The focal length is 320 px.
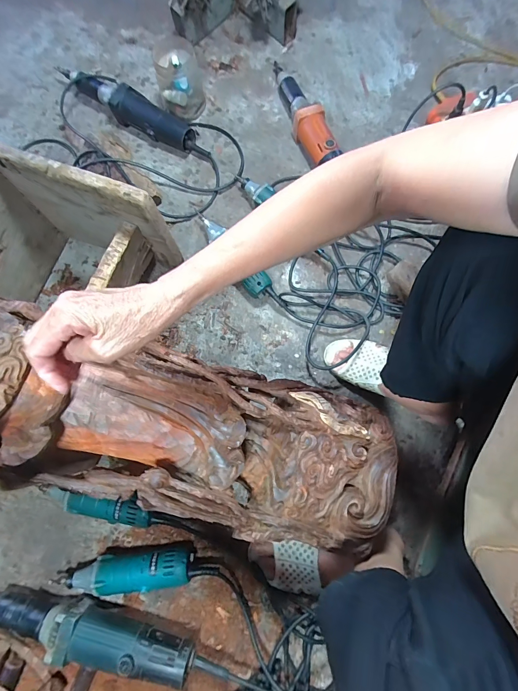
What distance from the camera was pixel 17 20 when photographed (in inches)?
34.38

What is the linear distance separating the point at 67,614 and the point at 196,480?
0.336 m

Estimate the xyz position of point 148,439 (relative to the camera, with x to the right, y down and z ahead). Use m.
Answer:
(-0.131, 0.112, 0.386)

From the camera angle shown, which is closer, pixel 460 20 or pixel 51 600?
pixel 51 600

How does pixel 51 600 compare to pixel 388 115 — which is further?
pixel 388 115

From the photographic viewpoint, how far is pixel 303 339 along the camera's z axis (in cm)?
64.9

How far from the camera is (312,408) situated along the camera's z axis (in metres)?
0.420

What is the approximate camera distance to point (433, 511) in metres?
0.535

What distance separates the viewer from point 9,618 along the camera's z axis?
502 millimetres

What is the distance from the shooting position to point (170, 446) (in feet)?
1.274

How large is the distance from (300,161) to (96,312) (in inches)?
26.35

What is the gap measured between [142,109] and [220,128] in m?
0.175

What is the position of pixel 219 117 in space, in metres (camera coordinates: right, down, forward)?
(-0.094, -0.545, 0.776)

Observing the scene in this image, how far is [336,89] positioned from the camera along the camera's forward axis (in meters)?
0.788

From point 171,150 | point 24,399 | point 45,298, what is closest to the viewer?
point 24,399

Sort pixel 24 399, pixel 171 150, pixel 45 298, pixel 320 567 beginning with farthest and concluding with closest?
pixel 171 150 > pixel 45 298 > pixel 320 567 > pixel 24 399

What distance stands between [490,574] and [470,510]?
0.043 m

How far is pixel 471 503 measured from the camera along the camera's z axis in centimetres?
24.8

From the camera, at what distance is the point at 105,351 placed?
0.867 feet

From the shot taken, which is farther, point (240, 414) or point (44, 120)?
point (44, 120)

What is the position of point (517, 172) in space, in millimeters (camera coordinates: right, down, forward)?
(147, -99, 185)

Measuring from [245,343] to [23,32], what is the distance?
1055 mm

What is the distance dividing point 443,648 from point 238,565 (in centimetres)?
44.0
